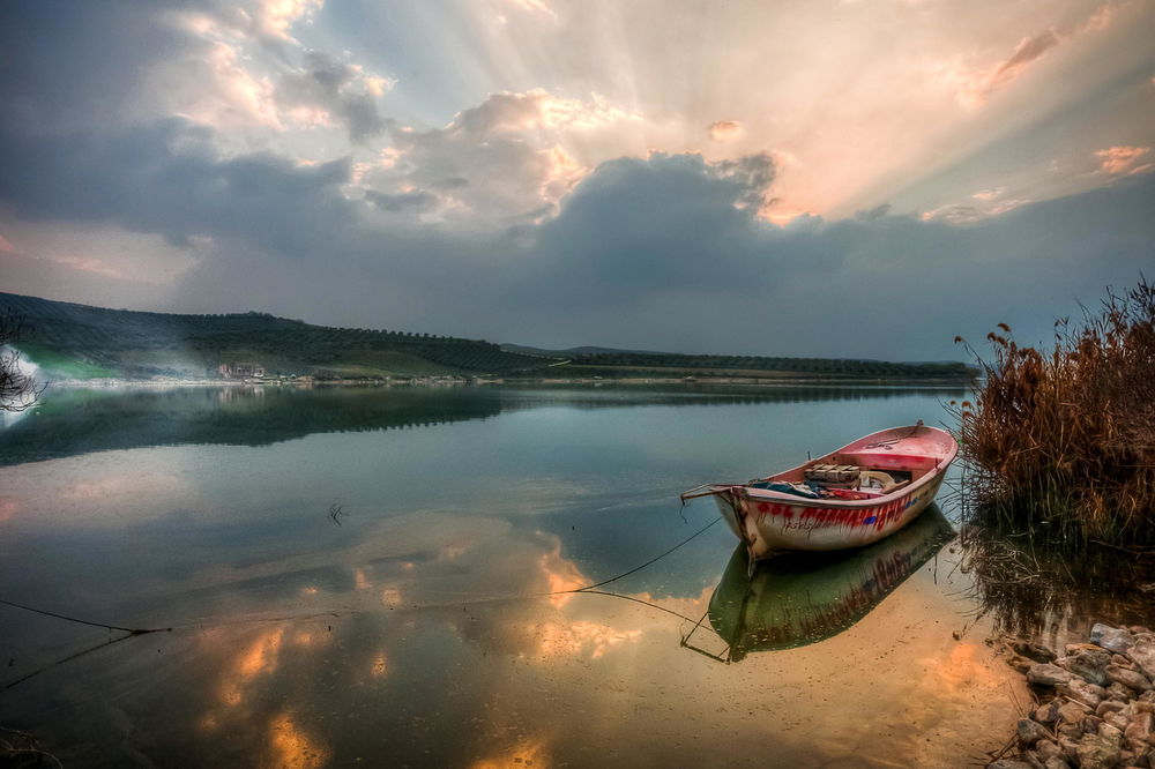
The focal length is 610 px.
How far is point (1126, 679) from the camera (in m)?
4.844
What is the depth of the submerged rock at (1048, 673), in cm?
543.0
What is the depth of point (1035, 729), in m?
4.449
